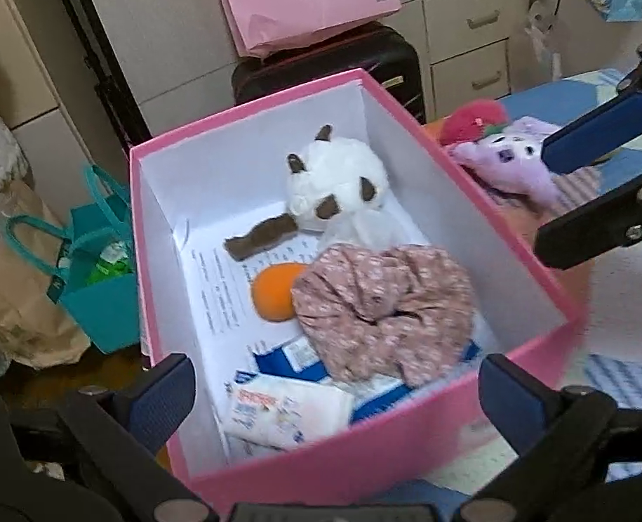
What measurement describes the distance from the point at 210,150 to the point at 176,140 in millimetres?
31

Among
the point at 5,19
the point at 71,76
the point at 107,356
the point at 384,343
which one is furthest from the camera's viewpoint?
the point at 107,356

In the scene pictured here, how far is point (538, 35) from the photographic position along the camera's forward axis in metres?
1.169

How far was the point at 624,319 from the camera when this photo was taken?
32.9cm

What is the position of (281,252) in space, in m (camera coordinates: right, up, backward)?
(-0.032, 0.007, -0.432)

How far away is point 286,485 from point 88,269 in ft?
2.967

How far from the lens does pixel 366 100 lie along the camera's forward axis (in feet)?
1.358

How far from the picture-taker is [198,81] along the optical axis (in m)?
1.022

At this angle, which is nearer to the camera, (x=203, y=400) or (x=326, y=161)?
(x=203, y=400)

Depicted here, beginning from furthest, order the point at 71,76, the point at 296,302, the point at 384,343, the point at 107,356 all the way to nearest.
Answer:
1. the point at 107,356
2. the point at 71,76
3. the point at 296,302
4. the point at 384,343

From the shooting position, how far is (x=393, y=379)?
31.5cm

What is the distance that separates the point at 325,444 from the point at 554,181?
1.095ft

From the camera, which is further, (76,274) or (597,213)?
(76,274)

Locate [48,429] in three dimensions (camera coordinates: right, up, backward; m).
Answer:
(-0.052, -0.033, -0.087)

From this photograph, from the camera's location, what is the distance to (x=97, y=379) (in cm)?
117.4

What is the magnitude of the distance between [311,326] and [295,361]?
0.035 m

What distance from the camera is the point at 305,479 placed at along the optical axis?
232mm

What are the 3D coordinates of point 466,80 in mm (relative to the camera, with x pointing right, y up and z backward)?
(388, 480, -1304)

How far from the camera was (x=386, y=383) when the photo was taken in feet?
1.034

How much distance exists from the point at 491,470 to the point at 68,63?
3.899 ft

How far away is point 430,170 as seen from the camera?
13.53 inches

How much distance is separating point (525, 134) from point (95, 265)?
0.885 metres
